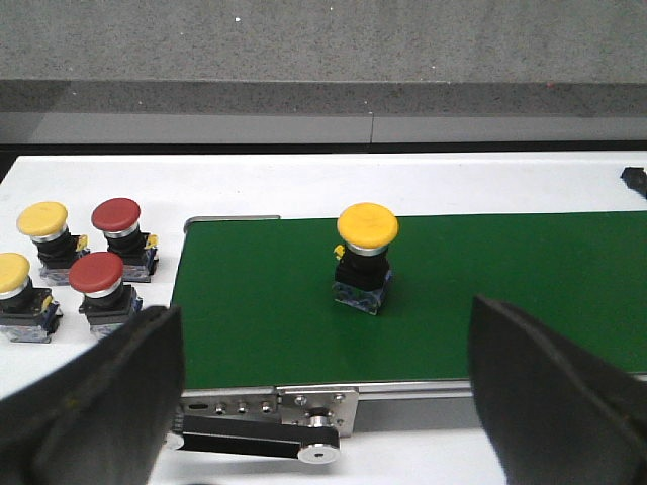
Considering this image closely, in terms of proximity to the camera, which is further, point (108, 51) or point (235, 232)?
point (108, 51)

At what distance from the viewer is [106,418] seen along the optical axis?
3.02 inches

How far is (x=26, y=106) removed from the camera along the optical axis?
54.6 centimetres

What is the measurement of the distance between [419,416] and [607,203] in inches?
13.28

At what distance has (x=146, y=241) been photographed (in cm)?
44.0

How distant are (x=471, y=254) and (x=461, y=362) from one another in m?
0.097

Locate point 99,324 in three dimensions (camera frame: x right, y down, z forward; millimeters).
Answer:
(-175, 82, 389)

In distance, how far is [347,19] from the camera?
0.633m

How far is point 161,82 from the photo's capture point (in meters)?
0.524

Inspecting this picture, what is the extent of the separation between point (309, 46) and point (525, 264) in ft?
1.152

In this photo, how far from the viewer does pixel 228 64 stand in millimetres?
547

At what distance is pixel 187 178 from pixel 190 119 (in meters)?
0.066

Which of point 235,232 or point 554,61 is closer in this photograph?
point 235,232

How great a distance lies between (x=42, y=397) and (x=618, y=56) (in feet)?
2.130

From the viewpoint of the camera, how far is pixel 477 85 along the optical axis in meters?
0.524

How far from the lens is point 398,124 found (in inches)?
22.38

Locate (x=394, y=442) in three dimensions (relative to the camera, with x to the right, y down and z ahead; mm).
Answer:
(49, 156, 351)

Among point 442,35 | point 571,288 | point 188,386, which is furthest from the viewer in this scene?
point 442,35

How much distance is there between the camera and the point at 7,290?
1.170 feet

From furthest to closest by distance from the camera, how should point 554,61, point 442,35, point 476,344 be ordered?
point 442,35
point 554,61
point 476,344

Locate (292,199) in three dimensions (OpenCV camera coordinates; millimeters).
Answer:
(-34, -22, 533)

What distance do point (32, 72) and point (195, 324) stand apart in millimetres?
368

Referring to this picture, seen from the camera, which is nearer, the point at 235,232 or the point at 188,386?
the point at 188,386
